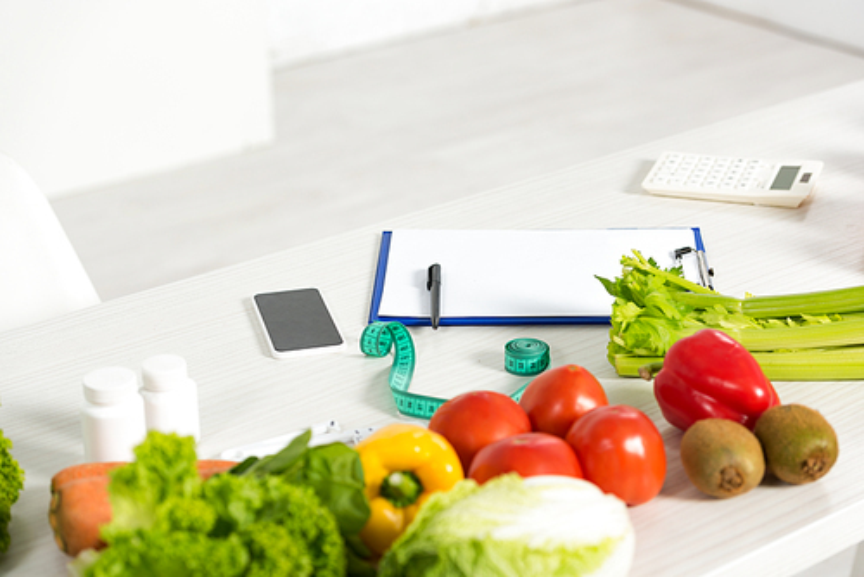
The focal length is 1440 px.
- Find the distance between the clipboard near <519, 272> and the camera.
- Somewhere near 4.4 feet.
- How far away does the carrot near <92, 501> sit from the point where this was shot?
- Somewhere near 3.1 feet.
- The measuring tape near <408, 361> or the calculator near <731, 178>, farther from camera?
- The calculator is farther.
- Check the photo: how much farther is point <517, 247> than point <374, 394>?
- 0.7 feet farther.
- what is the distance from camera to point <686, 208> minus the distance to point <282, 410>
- Around 1.1 feet deeper.
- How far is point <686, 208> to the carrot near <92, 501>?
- About 2.5 feet apart.
